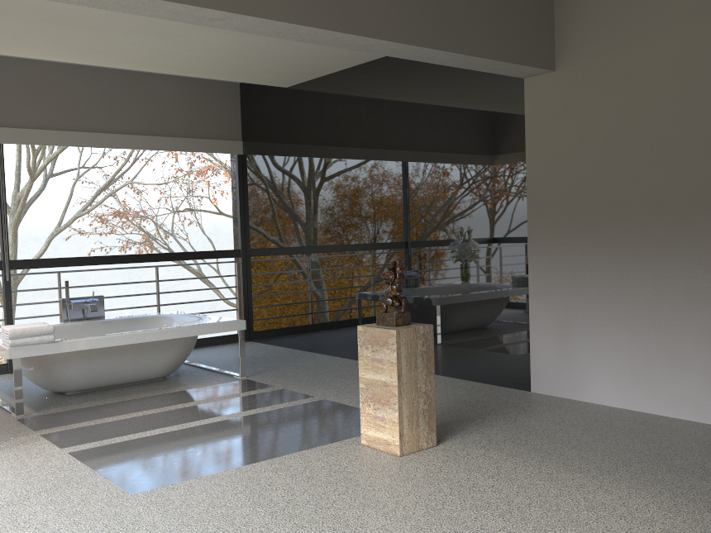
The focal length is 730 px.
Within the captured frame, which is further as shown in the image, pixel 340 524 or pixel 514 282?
pixel 514 282

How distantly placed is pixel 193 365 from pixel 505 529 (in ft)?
15.0

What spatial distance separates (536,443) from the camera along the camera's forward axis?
13.8 ft

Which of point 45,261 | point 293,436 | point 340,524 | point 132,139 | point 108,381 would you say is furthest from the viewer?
point 132,139

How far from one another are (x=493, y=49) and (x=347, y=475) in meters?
2.84

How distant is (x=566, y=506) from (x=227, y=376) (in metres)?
3.82

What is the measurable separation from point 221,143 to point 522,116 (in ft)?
13.0

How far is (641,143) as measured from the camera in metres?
4.72

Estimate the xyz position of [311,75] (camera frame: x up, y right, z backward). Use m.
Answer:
(1.87, -0.43, -7.19)

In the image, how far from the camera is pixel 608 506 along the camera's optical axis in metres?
3.23

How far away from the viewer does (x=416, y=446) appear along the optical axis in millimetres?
4081

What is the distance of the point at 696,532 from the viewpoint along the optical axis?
9.63ft

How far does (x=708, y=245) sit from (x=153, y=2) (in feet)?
11.2

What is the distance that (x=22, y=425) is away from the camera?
16.2 feet

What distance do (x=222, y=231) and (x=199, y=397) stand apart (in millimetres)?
5104

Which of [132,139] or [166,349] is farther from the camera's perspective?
[132,139]

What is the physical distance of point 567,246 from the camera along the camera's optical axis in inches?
204

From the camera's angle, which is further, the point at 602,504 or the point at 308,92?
the point at 308,92

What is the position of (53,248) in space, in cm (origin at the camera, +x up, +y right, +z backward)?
(21, -356, -854)

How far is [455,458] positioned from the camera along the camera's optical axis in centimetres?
396

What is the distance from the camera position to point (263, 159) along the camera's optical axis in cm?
813

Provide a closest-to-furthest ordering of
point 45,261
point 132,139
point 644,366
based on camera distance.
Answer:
point 644,366, point 45,261, point 132,139

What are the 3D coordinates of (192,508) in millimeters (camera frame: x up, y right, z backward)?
(-1105, -745, -3323)
